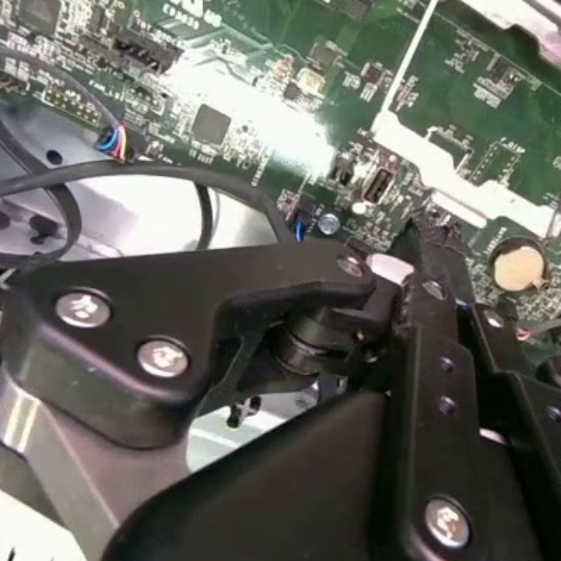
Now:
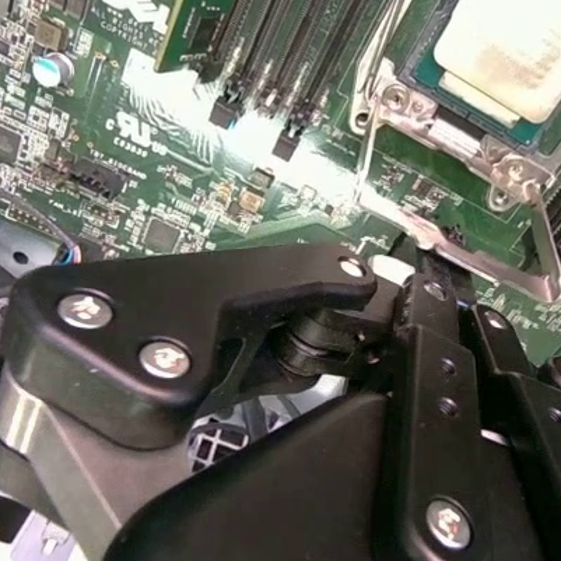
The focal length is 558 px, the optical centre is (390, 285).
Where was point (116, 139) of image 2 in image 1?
[166, 6]
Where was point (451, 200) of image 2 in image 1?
[527, 84]
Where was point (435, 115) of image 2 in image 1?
out of view
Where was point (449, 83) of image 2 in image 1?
out of view
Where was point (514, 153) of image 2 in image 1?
out of view
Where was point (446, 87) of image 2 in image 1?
out of view
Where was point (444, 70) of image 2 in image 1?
out of view
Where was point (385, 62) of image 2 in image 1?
out of view
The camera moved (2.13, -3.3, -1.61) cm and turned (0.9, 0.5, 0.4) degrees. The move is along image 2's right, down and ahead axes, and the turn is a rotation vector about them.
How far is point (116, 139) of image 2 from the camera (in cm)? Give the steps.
In image 1: (166, 6)
Lens distortion: small
With the camera's turn undone = (166, 6) rotated by (-0.9, -0.5, -0.4) degrees = (160, 17)
Shift in y = 17 - 139 = -122 px
Pixels from centre = 17 - 285 = -268 px
Depth = (focal length · move down - pixels from centre · move ahead) / shift = (558 · (-3.3) - (-268) · (-1.61)) / (-122) = (-1841.4 - 431.48) / (-122) = -2272.88 / (-122) = 18.6 cm
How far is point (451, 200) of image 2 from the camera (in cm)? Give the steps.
In image 1: (527, 84)
Lens distortion: small
With the camera's turn undone = (527, 84) rotated by (-0.9, -0.5, -0.4) degrees = (520, 93)
Shift in y = 93 - 200 = -107 px
Pixels from centre = 93 - 285 = -192 px
Depth = (focal length · move down - pixels from centre · move ahead) / shift = (558 · (-3.3) - (-192) · (-1.61)) / (-107) = (-1841.4 - 309.12) / (-107) = -2150.52 / (-107) = 20.1 cm
